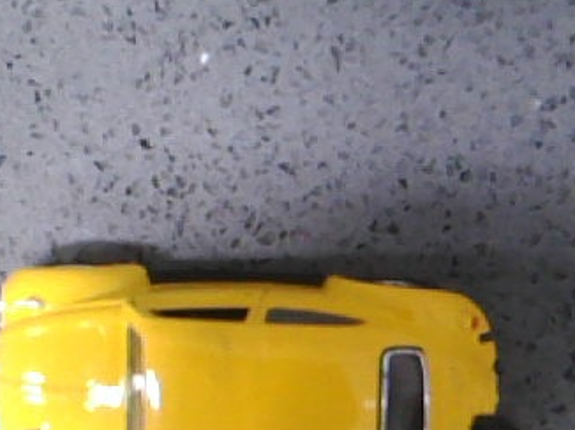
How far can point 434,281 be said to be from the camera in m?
0.190

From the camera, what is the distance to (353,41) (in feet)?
0.628

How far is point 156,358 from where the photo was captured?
159 mm

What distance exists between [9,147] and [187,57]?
0.046m

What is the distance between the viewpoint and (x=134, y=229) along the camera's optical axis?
195 millimetres

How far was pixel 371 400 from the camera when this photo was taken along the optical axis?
15.5 centimetres

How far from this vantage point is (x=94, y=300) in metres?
0.173

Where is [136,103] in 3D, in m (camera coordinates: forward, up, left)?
(0.195, 0.025, 0.034)

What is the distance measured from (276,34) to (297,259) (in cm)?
5.0

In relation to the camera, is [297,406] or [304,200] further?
[304,200]

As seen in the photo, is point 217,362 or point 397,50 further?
point 397,50

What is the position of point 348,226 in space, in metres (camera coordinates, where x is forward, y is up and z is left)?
(0.191, -0.003, -0.013)

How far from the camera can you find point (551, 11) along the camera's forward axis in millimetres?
188

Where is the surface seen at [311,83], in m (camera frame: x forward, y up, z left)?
(0.192, 0.029, -0.005)

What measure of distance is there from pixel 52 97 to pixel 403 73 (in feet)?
0.258

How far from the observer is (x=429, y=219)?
19.0 cm

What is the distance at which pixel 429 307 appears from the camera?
169mm

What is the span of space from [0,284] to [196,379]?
6.6cm

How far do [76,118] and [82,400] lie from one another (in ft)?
0.217

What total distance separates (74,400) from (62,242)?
1.75 inches

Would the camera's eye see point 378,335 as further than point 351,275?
No
